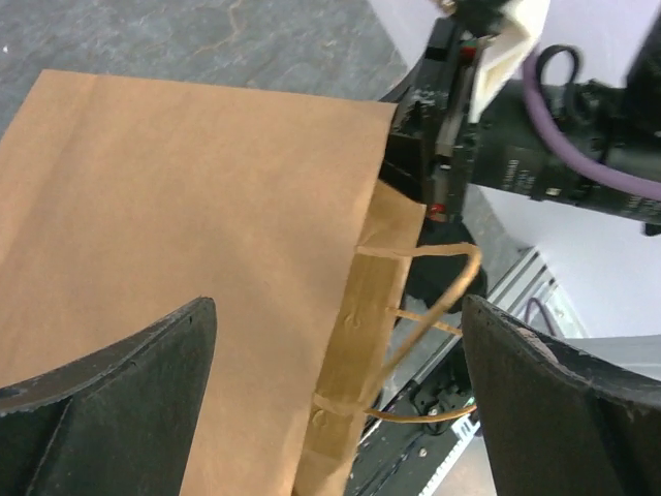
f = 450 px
Using depth, how far is pixel x=599, y=467 from pixel x=578, y=300, in cm?
86.2 cm.
Measure pixel x=153, y=266 to pixel x=547, y=122, straight line. I need it in cm.
21.6 cm.
distance from camera to pixel x=508, y=133, in cm?
20.8 cm.
Q: distance between pixel x=146, y=377 and pixel x=342, y=33, in cm?
72.2 cm.
Of pixel x=146, y=377 and pixel x=599, y=467, which has the smaller depth?
Pixel x=599, y=467.
Out of pixel x=342, y=33 and pixel x=153, y=266, which one is the farther away?
Pixel x=342, y=33.
